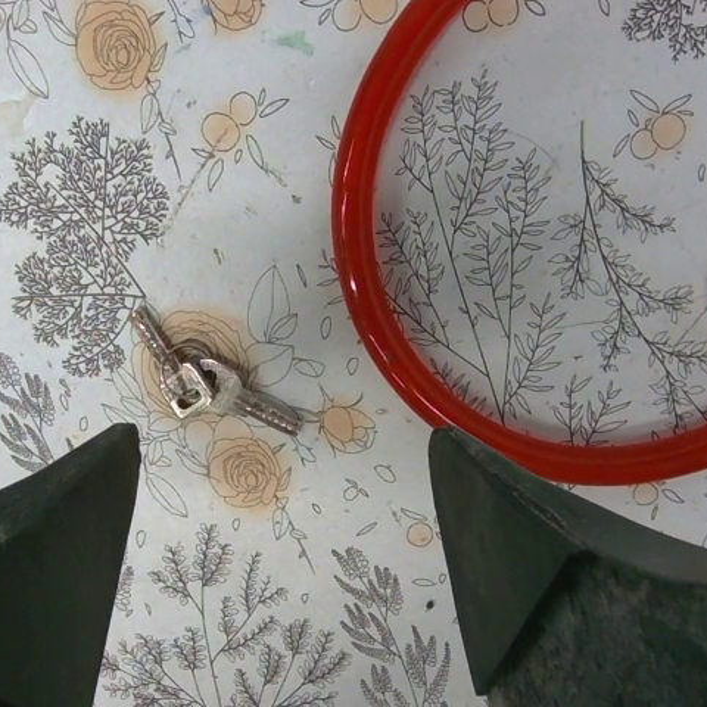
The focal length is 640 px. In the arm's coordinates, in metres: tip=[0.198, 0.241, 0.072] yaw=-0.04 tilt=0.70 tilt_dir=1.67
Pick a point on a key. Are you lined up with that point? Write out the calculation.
Key: pixel (236, 401)
Going straight down, the gripper lands at: (308, 378)
Error right in the image: about -0.025 m
Error up in the image: about -0.008 m
Image right, in the arm's axes = (cos(yaw), sin(yaw)) = (cos(-0.04), sin(-0.04)) = (0.999, -0.040)
Image up, in the arm's axes = (-sin(yaw), cos(yaw)) = (0.040, 0.999)
Move = error right * image right + error up * image up = -0.025 * (0.999, -0.040) + (-0.008) * (0.040, 0.999) = (-0.025, -0.007) m
Goal = tip + move = (0.198, 0.241) + (-0.025, -0.007) = (0.173, 0.234) m
Distance to move = sqrt((-0.025)^2 + (-0.007)^2) = 0.026 m
Lined up (within 0.02 m)? 0.026 >= 0.02, so no
